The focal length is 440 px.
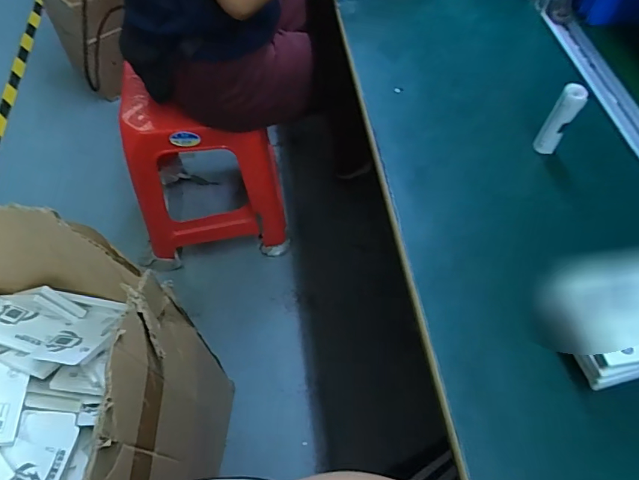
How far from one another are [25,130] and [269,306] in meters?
1.00

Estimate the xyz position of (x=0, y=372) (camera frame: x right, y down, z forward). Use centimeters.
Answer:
(-48.9, 20.3, 67.5)

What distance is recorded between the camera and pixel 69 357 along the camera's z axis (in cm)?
66.6

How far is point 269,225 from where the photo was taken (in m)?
1.17

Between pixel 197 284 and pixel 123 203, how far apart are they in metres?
0.30

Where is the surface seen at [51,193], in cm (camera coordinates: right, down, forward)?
(-77.7, -13.3, 128.0)

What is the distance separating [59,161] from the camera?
4.423 ft

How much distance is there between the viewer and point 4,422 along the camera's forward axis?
2.098ft

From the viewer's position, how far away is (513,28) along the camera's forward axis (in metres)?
0.69

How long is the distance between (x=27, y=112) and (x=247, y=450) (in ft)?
4.21

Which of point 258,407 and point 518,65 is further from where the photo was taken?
point 258,407

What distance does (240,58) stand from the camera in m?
0.76

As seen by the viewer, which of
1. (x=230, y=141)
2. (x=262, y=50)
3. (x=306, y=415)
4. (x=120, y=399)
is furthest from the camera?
(x=306, y=415)

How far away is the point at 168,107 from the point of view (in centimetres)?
86.2

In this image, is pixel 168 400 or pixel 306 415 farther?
pixel 306 415

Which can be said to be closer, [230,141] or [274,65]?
[274,65]

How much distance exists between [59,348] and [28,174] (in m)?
0.89

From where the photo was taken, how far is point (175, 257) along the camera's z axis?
47.03 inches

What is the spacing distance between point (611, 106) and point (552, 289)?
1.036ft

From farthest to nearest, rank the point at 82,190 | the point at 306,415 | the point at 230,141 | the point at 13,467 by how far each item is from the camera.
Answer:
the point at 82,190 → the point at 306,415 → the point at 230,141 → the point at 13,467

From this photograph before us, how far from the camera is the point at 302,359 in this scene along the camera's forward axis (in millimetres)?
1088

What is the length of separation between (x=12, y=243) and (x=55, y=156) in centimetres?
81.7

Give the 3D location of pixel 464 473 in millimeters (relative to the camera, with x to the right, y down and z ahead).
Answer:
(111, 180, 343)
